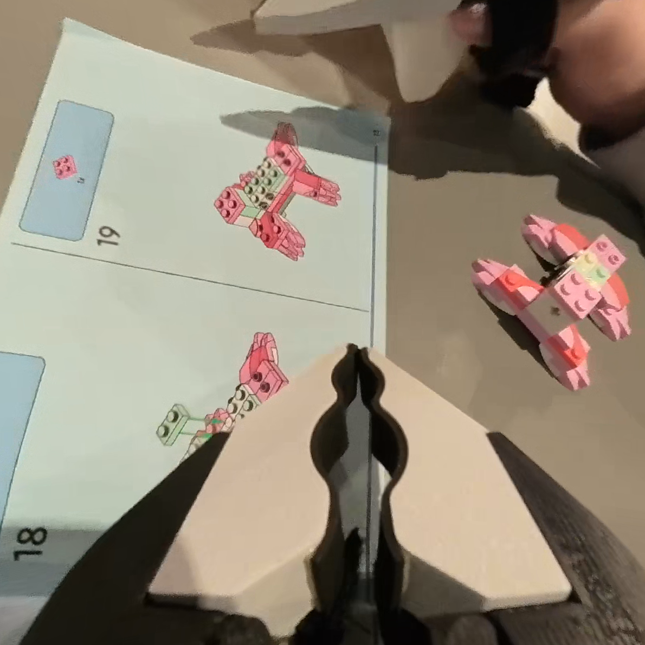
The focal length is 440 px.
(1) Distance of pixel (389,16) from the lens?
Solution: around 15.4 centimeters
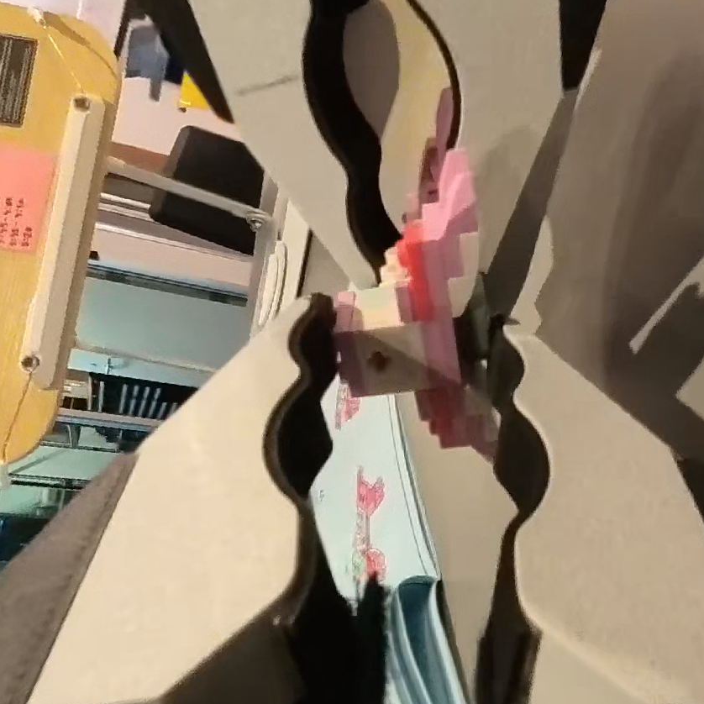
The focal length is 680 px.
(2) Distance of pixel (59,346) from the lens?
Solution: around 50.8 centimeters
